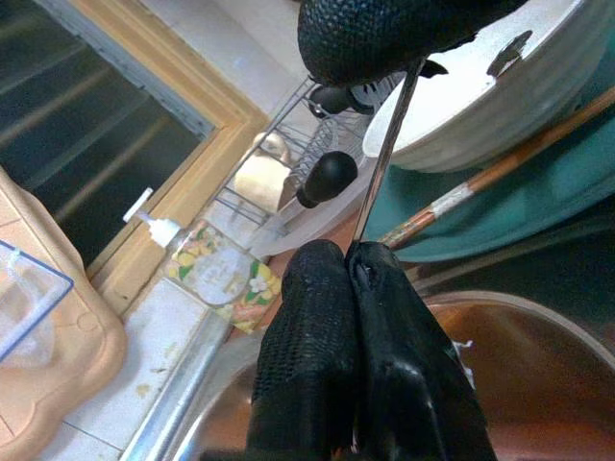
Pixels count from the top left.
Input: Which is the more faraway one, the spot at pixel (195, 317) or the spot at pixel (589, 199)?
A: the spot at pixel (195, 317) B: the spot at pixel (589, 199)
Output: A
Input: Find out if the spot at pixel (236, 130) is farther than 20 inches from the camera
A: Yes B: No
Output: A
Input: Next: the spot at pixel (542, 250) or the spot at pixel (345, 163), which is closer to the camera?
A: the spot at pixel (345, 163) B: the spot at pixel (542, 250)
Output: B
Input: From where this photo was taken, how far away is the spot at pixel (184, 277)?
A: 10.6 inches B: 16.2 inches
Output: B
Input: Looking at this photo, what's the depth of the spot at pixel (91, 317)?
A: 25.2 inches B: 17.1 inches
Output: B
